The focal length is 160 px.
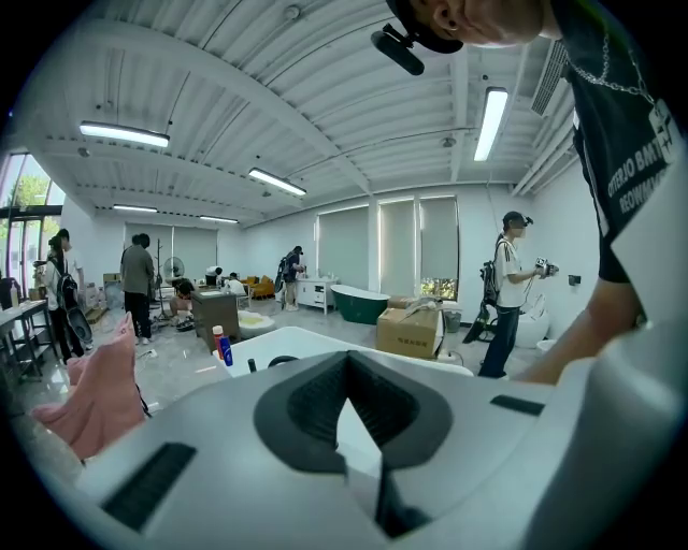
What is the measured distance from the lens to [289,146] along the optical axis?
6.378ft

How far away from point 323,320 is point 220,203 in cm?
417.7

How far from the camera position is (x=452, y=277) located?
2.85m

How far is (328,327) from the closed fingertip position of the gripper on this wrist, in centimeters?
293.0

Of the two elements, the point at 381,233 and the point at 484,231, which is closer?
the point at 484,231

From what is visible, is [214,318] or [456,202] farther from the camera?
[456,202]

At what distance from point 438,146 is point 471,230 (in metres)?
1.63

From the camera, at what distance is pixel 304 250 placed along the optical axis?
4.47 m

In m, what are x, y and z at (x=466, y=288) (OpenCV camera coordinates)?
(2.338, 0.256, 2.653)

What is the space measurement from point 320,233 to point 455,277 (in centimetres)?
336.2

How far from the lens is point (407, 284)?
3.31 m

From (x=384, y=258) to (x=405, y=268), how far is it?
52.5 cm

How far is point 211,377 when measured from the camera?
122.1 centimetres

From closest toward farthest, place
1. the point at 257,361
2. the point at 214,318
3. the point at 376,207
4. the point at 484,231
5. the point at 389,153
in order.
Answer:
the point at 257,361 → the point at 214,318 → the point at 389,153 → the point at 484,231 → the point at 376,207

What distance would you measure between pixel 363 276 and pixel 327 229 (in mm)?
1586

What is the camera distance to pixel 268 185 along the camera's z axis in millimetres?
3157

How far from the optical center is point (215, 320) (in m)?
1.74

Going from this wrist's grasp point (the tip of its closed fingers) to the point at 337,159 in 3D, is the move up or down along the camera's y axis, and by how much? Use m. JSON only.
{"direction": "up", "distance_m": 1.796}

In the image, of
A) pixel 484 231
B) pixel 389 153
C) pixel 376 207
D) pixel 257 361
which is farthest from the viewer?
pixel 376 207

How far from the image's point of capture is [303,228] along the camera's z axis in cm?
443.5

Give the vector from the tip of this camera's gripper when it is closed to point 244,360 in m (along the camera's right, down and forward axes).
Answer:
(-0.692, 0.540, 0.832)

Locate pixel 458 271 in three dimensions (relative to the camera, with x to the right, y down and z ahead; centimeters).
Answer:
(222.8, -7.4, 275.1)

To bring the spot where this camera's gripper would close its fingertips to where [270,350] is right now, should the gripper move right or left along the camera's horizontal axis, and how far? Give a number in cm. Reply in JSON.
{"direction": "left", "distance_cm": 60.4}

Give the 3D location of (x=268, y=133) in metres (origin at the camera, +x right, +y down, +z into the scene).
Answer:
(-0.992, -1.870, 1.611)

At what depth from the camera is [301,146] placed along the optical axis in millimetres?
1972

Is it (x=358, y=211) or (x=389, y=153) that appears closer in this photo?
(x=389, y=153)

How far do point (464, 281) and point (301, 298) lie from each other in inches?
143.90
